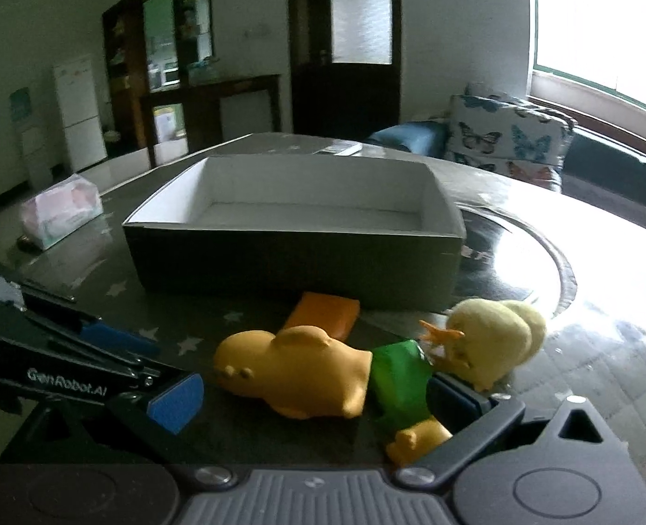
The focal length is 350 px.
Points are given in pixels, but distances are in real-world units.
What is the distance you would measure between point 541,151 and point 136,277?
1.67 m

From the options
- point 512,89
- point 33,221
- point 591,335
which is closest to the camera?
point 591,335

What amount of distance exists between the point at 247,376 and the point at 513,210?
1.477 ft

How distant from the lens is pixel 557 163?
133.1 centimetres

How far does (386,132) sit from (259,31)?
1662 mm

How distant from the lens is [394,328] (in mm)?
258

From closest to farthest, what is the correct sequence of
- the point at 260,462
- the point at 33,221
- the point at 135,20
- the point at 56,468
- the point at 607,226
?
the point at 56,468 → the point at 260,462 → the point at 33,221 → the point at 607,226 → the point at 135,20

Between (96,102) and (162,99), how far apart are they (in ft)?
6.09

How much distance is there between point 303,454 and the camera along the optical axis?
0.17 m

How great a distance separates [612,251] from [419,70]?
1831 mm

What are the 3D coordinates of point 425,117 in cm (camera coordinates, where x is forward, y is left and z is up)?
(172.3, -55.5, 79.8)

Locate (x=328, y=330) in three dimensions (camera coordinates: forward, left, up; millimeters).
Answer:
(226, -4, -45)

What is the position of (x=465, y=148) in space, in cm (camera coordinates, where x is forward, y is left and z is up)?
(152.8, -69.0, 56.8)

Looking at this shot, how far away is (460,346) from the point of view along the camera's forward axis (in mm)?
186

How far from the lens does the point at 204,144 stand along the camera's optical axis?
9.970 feet

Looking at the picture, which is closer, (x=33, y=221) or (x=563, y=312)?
(x=563, y=312)

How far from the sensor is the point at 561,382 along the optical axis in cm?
20.3

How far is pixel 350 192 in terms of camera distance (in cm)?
41.9

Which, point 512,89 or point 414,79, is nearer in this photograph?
point 512,89

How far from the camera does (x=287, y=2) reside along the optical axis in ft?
6.57

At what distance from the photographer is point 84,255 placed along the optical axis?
0.36 meters

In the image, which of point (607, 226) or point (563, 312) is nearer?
point (563, 312)

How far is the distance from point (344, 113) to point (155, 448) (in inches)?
103.64
